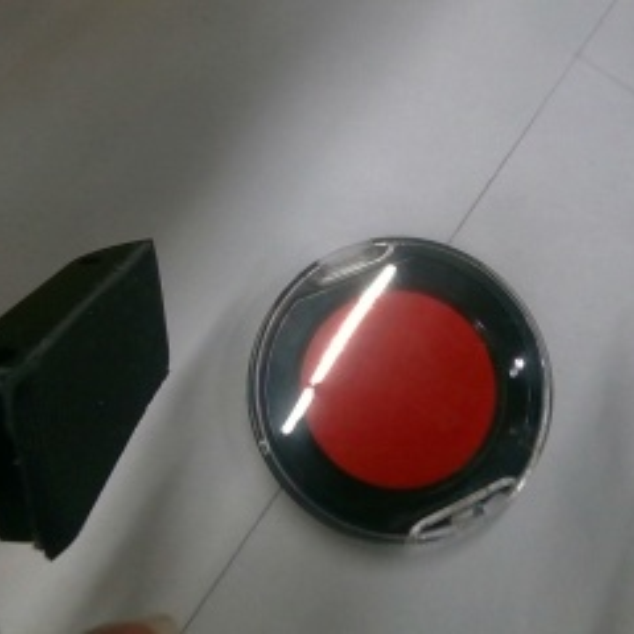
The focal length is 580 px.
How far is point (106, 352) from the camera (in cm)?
7.7
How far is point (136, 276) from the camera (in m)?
0.084
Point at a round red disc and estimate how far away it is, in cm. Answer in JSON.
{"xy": [400, 416], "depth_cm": 11.5}
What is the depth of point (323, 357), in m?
0.116
